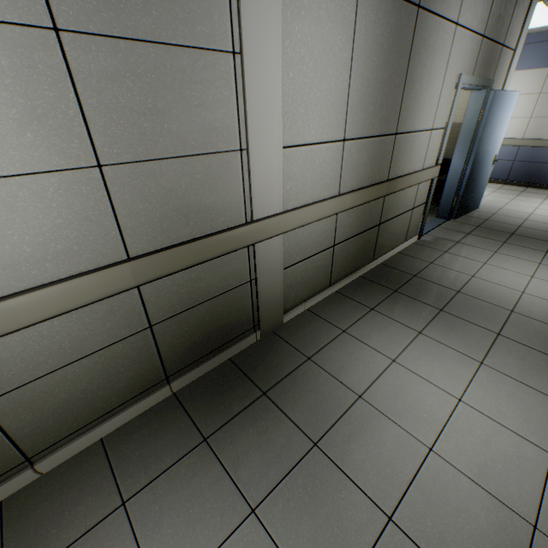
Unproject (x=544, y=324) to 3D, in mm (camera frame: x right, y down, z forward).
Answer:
(2615, 485, 2652)

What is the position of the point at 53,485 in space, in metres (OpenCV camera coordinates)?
(-1.27, 1.21, 1.57)

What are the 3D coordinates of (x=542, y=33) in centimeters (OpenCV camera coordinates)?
(605, -542, 618)

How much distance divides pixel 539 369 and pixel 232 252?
8.54 ft

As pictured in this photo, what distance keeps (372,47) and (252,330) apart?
2561 mm

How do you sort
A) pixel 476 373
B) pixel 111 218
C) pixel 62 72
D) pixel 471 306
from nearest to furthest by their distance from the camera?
pixel 62 72 < pixel 111 218 < pixel 476 373 < pixel 471 306

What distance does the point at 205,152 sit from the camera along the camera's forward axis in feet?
5.25

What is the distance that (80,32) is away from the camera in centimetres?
109

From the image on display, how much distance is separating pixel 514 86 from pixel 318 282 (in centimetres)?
819

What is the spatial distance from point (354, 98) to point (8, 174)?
2361mm

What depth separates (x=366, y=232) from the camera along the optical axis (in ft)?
10.7

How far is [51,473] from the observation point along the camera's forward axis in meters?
1.63

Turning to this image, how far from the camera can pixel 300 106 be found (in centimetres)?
194

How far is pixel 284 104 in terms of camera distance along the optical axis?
1.85 m

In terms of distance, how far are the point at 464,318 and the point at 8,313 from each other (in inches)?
136

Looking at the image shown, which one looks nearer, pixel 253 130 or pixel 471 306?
pixel 253 130

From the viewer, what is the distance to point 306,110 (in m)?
1.99

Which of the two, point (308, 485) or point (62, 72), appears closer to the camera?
point (62, 72)

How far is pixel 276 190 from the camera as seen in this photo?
6.67ft

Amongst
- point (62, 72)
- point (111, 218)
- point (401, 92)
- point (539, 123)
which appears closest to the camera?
point (62, 72)

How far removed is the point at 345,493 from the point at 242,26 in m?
2.59

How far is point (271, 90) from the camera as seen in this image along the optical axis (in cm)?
171

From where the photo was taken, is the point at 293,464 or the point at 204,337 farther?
the point at 204,337
